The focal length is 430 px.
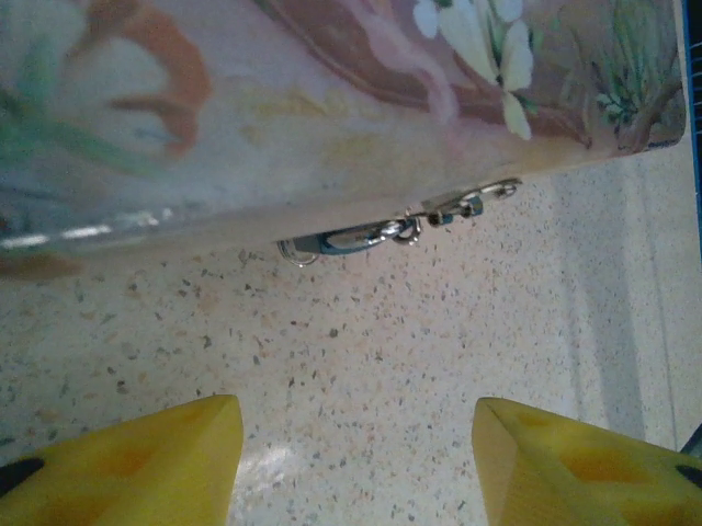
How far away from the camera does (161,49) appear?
0.042 metres

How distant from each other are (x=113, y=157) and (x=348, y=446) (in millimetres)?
140

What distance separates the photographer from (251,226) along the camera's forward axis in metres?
0.050

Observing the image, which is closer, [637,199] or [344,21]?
[344,21]

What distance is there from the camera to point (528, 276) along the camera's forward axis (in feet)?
0.792

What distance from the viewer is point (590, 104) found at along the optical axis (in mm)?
95

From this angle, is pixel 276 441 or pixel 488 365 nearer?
pixel 276 441

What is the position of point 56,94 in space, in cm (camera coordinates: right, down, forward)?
(-2.6, -1.5, 3.7)

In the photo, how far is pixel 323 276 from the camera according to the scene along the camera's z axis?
0.151 m

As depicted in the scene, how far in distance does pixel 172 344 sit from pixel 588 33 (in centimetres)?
13.0

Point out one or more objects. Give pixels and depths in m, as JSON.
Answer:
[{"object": "speckled table", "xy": [362, 373], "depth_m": 0.161}, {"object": "pink illustrated tin", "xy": [329, 99], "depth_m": 0.051}]

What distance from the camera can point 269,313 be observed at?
0.137m

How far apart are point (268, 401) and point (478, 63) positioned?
0.112m

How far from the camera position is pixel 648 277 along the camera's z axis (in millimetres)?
375

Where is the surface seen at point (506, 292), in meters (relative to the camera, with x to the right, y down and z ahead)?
(0.082, 0.016, 0.226)

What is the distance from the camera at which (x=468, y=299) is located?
205mm

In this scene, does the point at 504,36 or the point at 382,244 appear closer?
the point at 504,36

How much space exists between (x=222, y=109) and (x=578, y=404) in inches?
11.87
